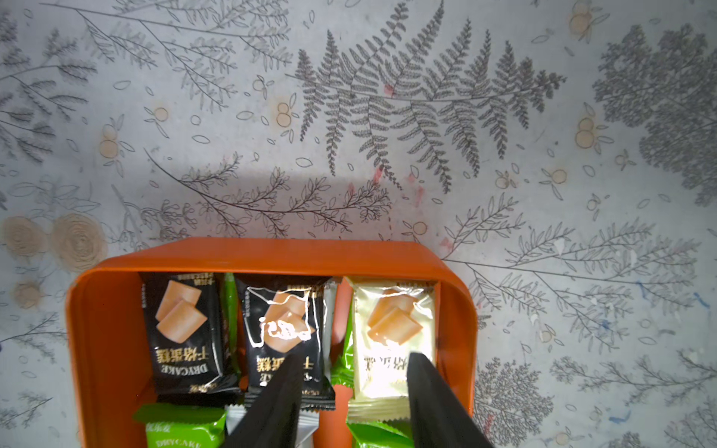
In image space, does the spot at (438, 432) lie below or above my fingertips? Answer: below
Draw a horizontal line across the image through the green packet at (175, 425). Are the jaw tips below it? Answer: no
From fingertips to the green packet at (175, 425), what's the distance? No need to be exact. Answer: 125 mm
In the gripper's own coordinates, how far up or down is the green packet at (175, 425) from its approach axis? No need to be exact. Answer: 70 mm down
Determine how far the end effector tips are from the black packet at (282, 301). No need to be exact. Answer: 56 mm
